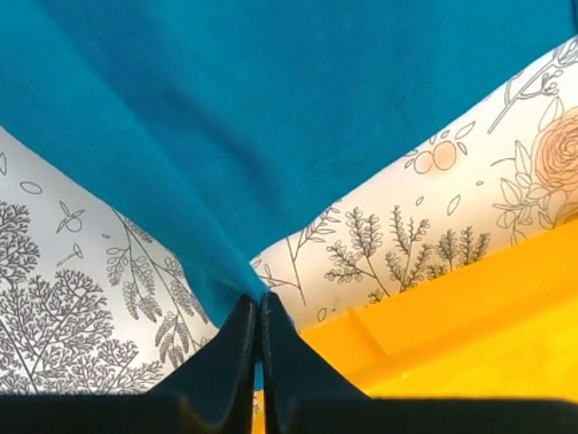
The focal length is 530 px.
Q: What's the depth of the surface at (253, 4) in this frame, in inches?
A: 7.2in.
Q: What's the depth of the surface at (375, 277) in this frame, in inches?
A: 9.5in.
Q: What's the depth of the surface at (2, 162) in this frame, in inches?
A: 7.0in.
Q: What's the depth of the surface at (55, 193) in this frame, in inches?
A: 7.3in.
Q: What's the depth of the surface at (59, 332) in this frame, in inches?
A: 8.1in.
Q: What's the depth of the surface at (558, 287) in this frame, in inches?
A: 7.8in.
